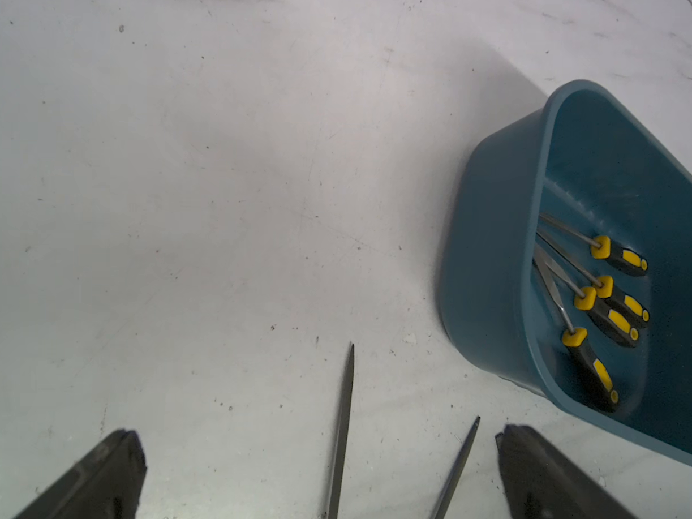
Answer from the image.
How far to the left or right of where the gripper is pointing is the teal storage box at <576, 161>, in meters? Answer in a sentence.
Measured left/right from the fingertips, the teal storage box at <576, 161> sits 0.182m right.
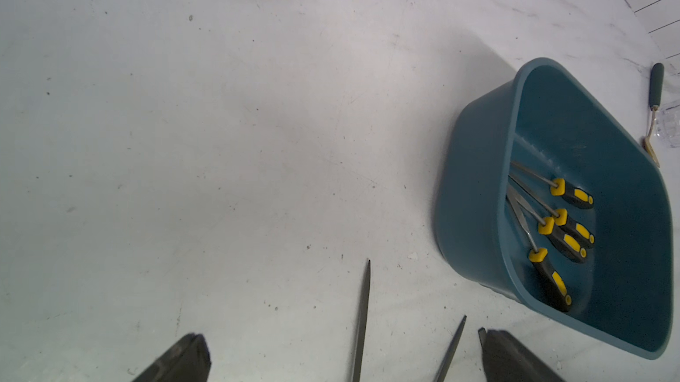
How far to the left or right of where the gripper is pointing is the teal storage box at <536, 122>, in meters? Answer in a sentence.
Measured left/right from the fingertips, the teal storage box at <536, 122> sits 0.182m right.
